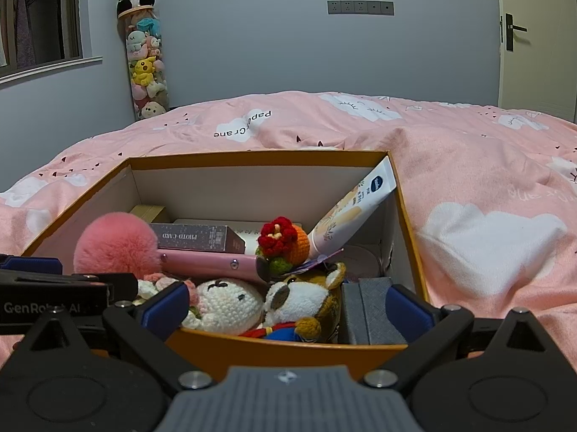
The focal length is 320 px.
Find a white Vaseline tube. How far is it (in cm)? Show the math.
Position in the image: (342, 221)
Endpoints: (308, 256), (393, 171)
Span in the image = sqrt((393 - 308)**2 + (256 - 171)**2) = 120 px
True span ~ 10.6 cm
Distance = focal length * true span / span in the image = 320 * 10.6 / 120 = 28.3 cm
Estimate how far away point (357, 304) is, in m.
0.18
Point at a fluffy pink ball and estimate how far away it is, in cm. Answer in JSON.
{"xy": [117, 242], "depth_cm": 21.7}
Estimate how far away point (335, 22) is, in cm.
173.2
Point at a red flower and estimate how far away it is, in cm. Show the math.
Position in the image: (276, 241)
Endpoints: (259, 246), (294, 228)
Span in the image = sqrt((294 - 259)**2 + (246 - 228)**2) = 39 px
True span ~ 3.3 cm
Distance = focal length * true span / span in the image = 320 * 3.3 / 39 = 27.1 cm
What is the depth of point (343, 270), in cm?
23.0
